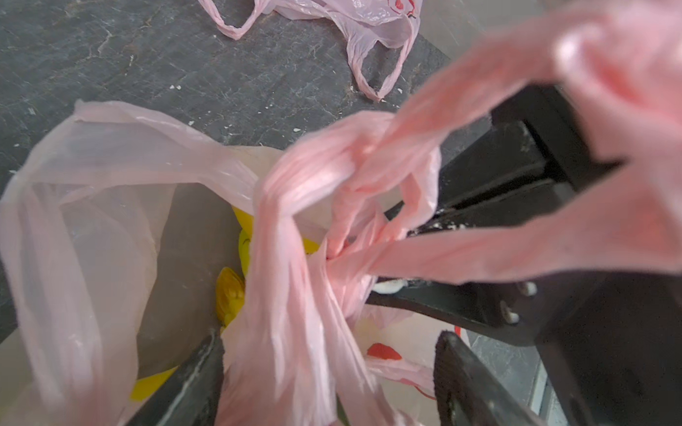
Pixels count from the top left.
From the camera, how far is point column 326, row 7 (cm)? approximately 49.2 cm
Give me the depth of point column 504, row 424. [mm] approximately 69 mm
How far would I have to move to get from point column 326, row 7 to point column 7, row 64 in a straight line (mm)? approximately 403 mm
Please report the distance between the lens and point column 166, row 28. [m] approximately 0.393 m
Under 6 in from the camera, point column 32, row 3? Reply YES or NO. NO
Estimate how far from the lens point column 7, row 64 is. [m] approximately 0.301 m
